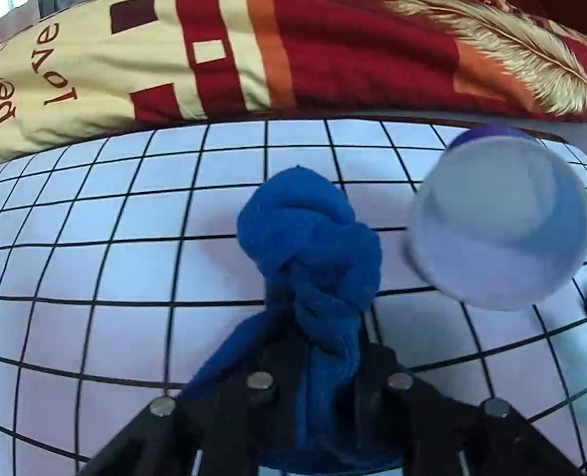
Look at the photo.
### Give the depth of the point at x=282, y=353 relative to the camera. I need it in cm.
Depth: 9.4 cm.

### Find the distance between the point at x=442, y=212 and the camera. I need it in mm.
Its depth is about 121 mm.

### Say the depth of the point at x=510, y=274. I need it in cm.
Somewhere near 12.1 cm.

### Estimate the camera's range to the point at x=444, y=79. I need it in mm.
241 mm from the camera.

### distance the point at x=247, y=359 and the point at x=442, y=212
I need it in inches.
3.8 in or so.

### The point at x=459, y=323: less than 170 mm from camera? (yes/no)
Yes

